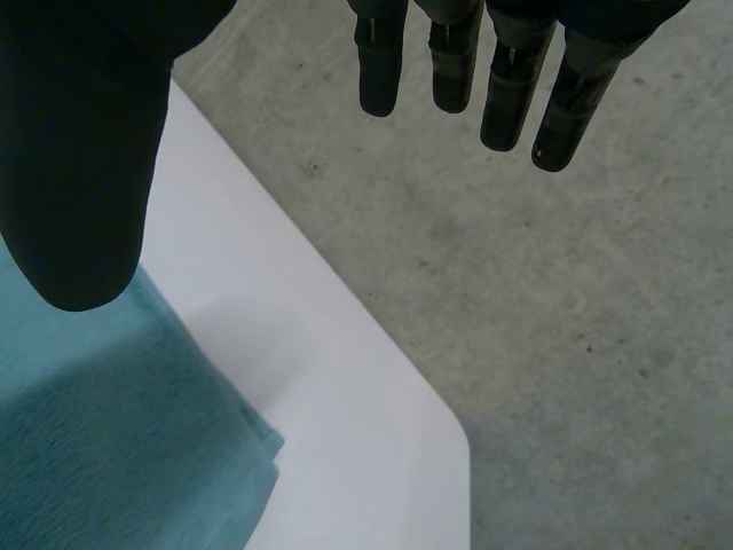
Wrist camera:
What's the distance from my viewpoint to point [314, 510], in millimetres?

The distance between the lens and point [314, 510] is 327 millimetres.

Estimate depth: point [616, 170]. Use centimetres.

Point [616, 170] is at a depth of 54.7 centimetres.

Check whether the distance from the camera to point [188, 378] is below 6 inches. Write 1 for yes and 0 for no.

0

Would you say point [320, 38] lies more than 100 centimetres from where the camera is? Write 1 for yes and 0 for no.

0

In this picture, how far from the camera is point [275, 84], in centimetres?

In camera coordinates, point [275, 84] has a depth of 61.7 centimetres.

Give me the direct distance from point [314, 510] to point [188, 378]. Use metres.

The straight-line distance between point [314, 510] and point [188, 378] is 0.138 metres.

